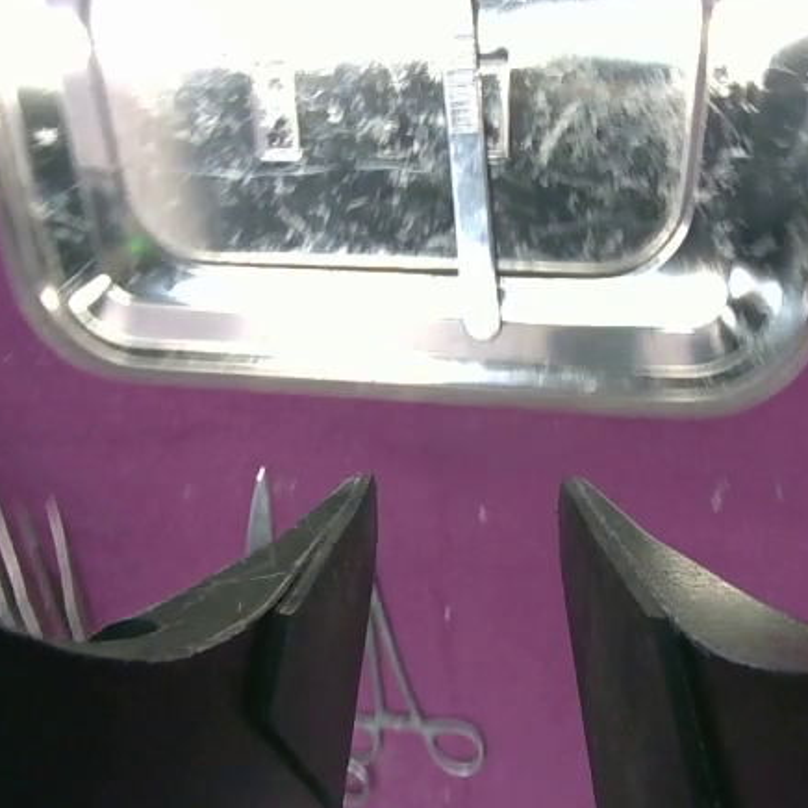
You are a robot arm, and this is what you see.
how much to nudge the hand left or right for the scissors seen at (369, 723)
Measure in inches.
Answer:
Roughly 1.7 inches left.
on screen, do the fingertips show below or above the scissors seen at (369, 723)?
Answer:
The fingertips appear above the scissors seen at (369, 723) in the photo.
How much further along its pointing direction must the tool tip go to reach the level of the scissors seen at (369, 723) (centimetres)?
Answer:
About 1.2 centimetres along the axis.
